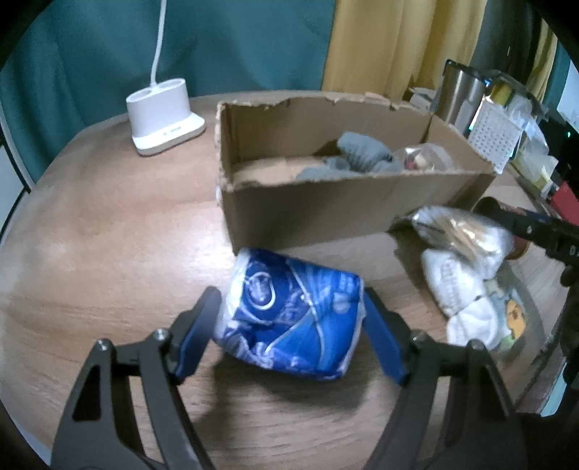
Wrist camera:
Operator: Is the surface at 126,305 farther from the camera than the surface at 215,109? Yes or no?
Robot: No.
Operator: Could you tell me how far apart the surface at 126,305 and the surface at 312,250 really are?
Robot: 5.6 in.
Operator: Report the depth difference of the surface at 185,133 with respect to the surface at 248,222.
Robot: 4.8 in.
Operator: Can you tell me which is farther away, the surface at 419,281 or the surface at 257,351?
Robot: The surface at 419,281.
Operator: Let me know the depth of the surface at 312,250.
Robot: 6.3 in.
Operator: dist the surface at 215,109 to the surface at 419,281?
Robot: 15.0 in.
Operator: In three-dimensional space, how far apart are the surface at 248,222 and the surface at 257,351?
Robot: 2.7 in.
